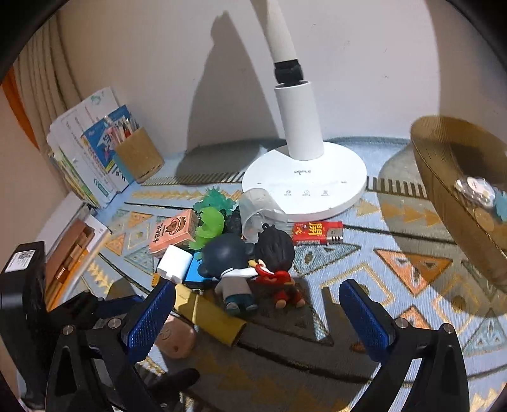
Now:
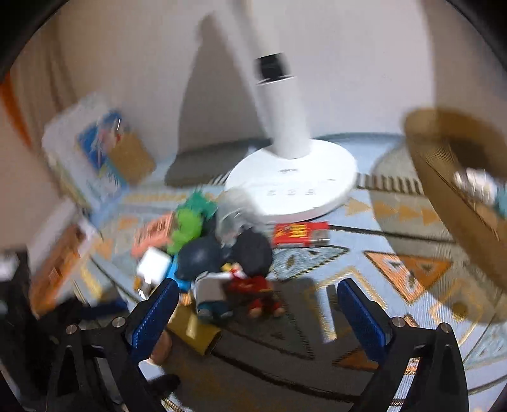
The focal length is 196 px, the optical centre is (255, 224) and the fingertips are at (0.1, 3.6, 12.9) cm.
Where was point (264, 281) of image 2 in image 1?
[287, 275]
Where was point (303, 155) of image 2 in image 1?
[316, 157]
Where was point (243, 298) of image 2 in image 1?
[268, 291]
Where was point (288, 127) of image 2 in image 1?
[302, 130]
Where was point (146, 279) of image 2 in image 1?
[166, 275]
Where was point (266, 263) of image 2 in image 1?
[288, 259]
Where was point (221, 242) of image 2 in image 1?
[245, 239]
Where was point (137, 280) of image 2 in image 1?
[156, 276]
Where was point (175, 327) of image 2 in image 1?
[200, 321]
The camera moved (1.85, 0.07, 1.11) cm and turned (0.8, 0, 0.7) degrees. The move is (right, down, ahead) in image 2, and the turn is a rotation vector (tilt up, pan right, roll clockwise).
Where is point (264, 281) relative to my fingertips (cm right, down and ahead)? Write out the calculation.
Same point in image 1: (287, 275)
Lens distortion: small
Corrected for the turn = (287, 275) rotated by (-0.8, 0, -0.7) degrees = (288, 278)
Shift in x = 288 - 264 = 24 px
Pixels from centre = 288 - 255 = 33 px
Depth = (focal length * move right - pixels from centre * move ahead) / shift = (196 * 1.85 - 33 * 1.11) / 24 = (362.6 - 36.63) / 24 = 325.97 / 24 = 13.6 cm
Right of the camera = (x - centre x) * depth / focal length = (264 - 255) * 13.6 / 196 = 0.6 cm
Down from the camera = (y - centre y) * depth / focal length = (281 - 224) * 13.6 / 196 = 4.0 cm
From the fingertips = (right, down, depth) - fingertips = (0.6, 4.0, 13.6) - (0.1, 3.6, 12.9) = (0.5, 0.4, 0.7) cm
Is that point where the fingertips would close? maybe
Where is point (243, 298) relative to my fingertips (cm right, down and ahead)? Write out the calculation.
Same point in image 1: (268, 291)
Lens distortion: small
Corrected for the turn = (268, 291) rotated by (-0.8, 0, -0.7) degrees = (269, 294)
Shift in x = 269 - 243 = 26 px
Pixels from centre = 269 - 255 = 14 px
Depth = (focal length * move right - pixels from centre * move ahead) / shift = (196 * 1.85 - 14 * 1.11) / 26 = (362.6 - 15.54) / 26 = 347.06 / 26 = 13.3 cm
Right of the camera ~ -0.9 cm
Down from the camera ~ 5.3 cm
From the fingertips = (right, down, depth) - fingertips = (-0.9, 5.3, 13.3) - (0.1, 3.6, 12.9) = (-1.0, 1.7, 0.4) cm
Is that point where the fingertips would close? maybe
